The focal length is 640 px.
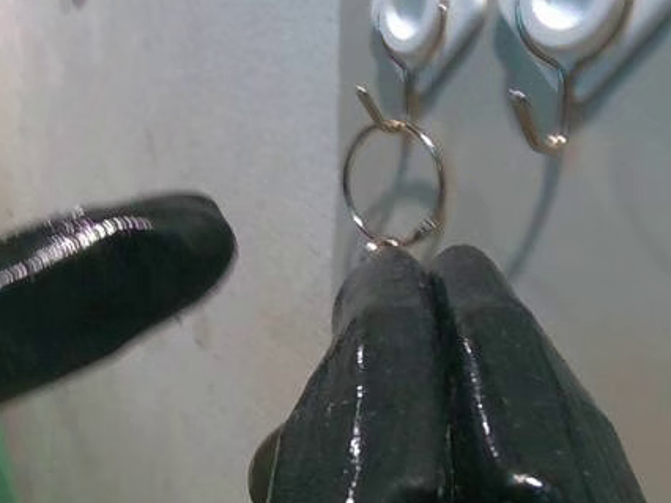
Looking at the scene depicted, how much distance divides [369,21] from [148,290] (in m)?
0.13

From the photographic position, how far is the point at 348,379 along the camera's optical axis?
0.07 metres

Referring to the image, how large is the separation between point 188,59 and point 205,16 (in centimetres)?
3.5

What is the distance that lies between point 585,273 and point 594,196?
0.02m

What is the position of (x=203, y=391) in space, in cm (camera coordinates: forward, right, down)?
(39.3, -7.8, 8.4)

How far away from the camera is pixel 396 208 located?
0.21 metres

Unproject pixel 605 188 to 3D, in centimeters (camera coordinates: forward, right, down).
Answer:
(14.2, 6.2, -1.4)

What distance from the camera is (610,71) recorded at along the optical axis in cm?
13.9

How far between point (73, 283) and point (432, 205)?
105 millimetres

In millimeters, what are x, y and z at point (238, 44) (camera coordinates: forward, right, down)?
(314, -47, -101)

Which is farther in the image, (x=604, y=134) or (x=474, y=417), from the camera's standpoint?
(x=604, y=134)

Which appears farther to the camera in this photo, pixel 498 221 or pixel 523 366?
pixel 498 221

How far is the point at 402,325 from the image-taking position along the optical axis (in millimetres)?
72

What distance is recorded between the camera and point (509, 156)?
0.17m

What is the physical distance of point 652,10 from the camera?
129 mm

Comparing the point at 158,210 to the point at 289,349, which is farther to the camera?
the point at 289,349

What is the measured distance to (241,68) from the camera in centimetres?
31.3

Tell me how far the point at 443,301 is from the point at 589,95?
89 mm

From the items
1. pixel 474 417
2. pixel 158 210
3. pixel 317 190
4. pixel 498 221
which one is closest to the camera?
pixel 474 417

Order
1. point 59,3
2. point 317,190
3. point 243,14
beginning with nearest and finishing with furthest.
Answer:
point 317,190 → point 243,14 → point 59,3

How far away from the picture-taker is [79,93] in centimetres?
59.4

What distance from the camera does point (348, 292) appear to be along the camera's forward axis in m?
0.09

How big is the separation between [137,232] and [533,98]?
9.9 centimetres
